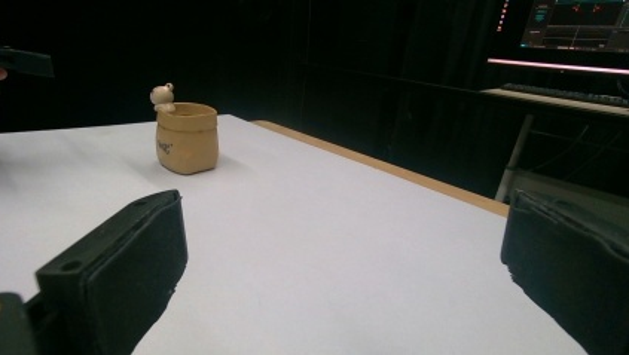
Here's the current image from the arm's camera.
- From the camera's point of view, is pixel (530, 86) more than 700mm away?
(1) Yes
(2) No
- 1
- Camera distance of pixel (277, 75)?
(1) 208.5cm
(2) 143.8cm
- 2
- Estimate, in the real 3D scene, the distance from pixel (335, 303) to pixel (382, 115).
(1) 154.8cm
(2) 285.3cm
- 1
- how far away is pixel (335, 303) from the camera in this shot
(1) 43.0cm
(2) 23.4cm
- 2
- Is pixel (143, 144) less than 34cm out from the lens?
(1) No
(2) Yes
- 1
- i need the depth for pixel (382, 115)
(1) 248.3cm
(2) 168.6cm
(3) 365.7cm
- 2
